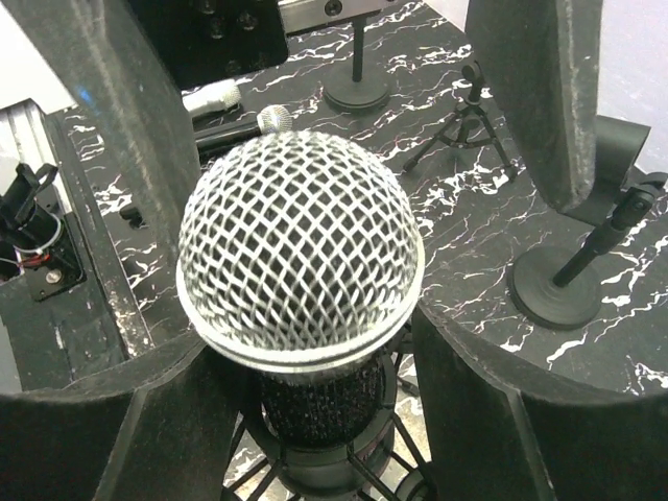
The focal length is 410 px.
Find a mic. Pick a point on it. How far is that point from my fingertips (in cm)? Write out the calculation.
Where the fingertips would meet: pixel (330, 309), depth: about 14.9 cm
Mic: pixel (300, 270), depth: about 8.1 cm
Forward = object depth - fingertip depth = 8.1 - 14.9 = -6.8 cm
Right of the fingertips: about -0.5 cm
Down from the fingertips: about -1.7 cm
Distance = sqrt(forward^2 + right^2 + down^2) = sqrt((-6.8)^2 + (-0.5)^2 + (-1.7)^2) = 7.0 cm
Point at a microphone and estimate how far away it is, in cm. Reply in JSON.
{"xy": [219, 96], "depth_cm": 64.6}
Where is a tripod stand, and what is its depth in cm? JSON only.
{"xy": [470, 114], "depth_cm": 53.8}
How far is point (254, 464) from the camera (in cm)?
43.2
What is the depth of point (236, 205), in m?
0.081
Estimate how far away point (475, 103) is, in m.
0.529
